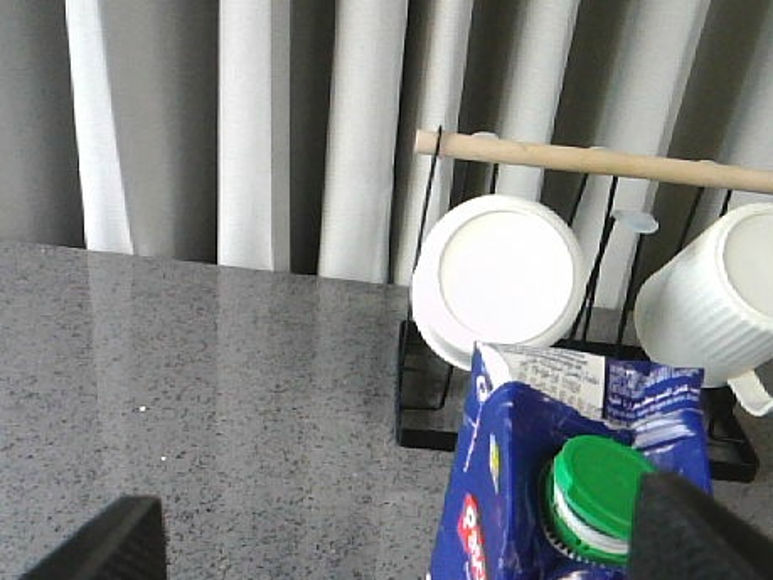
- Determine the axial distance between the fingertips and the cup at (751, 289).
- about 30.4 cm
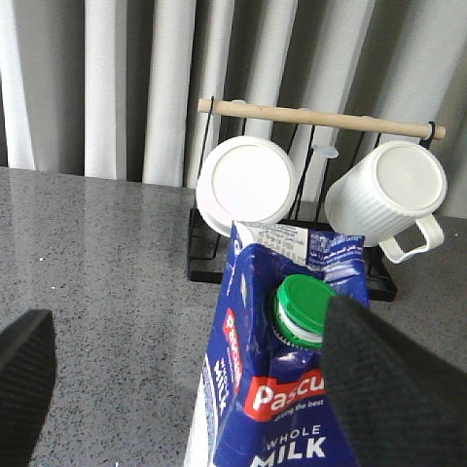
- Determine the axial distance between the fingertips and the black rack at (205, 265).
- about 36.8 cm
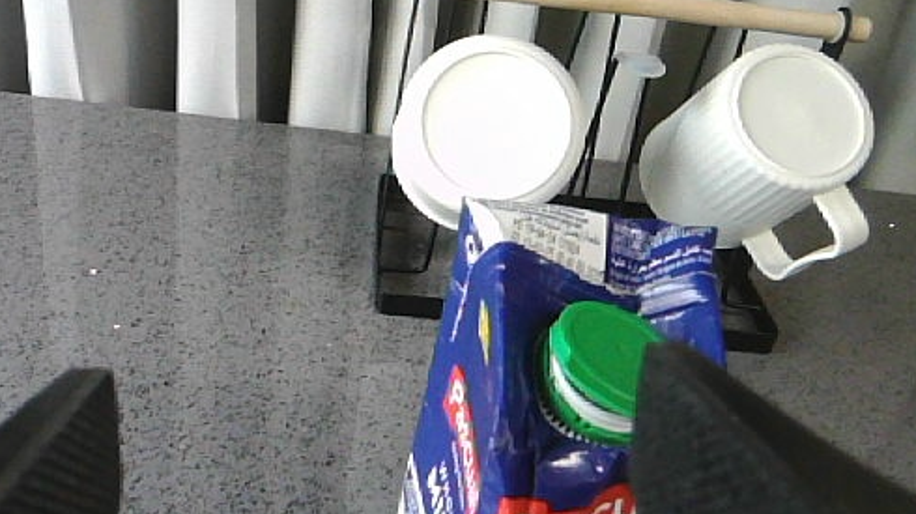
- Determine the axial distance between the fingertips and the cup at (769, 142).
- about 30.3 cm
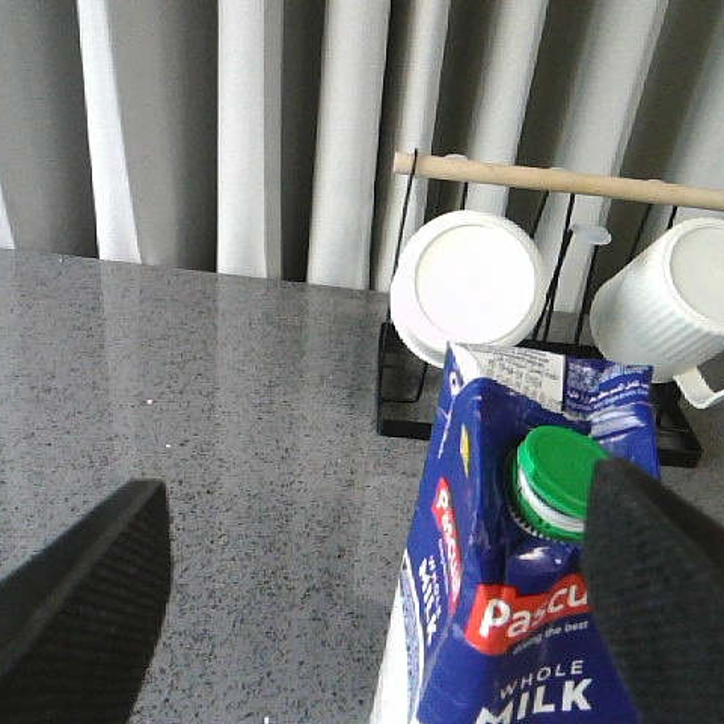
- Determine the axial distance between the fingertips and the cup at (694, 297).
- about 30.3 cm
